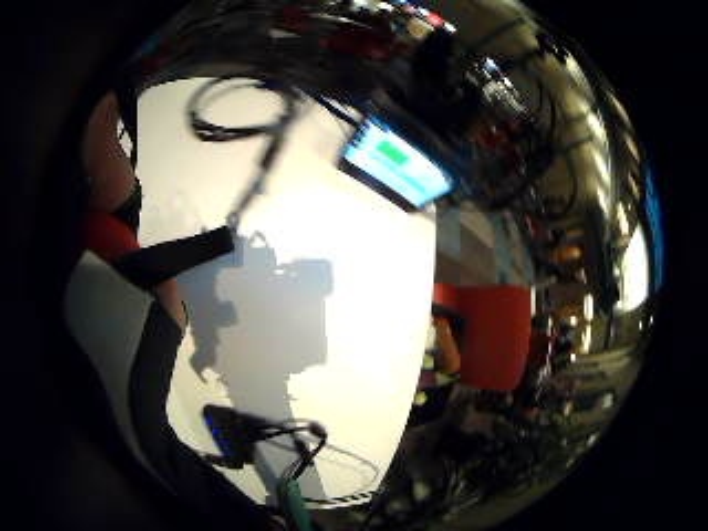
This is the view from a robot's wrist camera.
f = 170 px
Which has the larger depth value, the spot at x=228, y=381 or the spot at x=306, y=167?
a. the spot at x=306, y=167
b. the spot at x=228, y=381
a.
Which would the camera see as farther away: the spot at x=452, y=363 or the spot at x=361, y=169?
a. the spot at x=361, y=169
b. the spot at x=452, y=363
b.
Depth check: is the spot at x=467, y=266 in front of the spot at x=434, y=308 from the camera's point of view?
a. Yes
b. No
b.
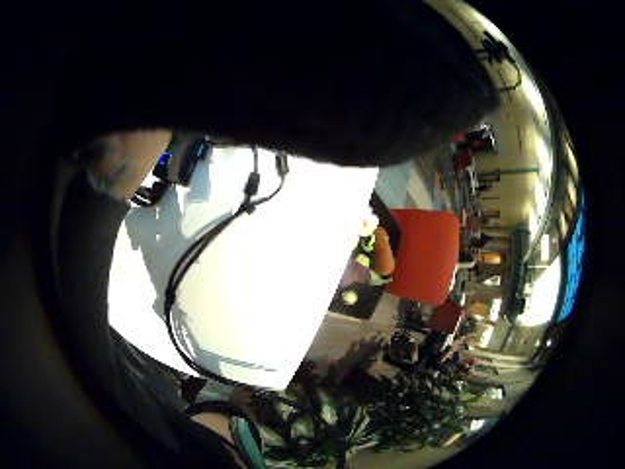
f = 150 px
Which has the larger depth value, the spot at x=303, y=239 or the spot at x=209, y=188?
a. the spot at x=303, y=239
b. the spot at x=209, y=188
a.
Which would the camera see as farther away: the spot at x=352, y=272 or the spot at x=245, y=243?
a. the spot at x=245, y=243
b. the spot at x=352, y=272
b.
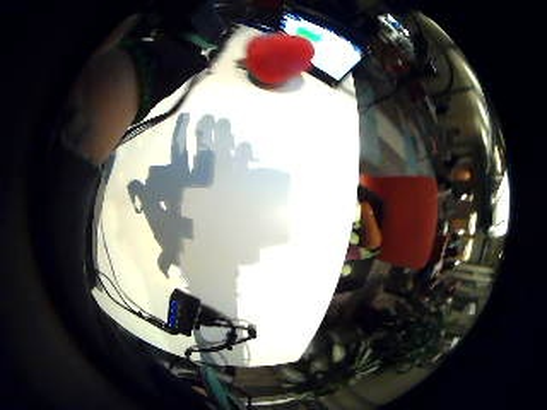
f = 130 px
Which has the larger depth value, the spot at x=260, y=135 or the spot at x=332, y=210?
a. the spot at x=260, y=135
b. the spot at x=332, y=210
b.
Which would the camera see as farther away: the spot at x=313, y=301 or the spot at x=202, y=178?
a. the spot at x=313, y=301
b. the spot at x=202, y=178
a.
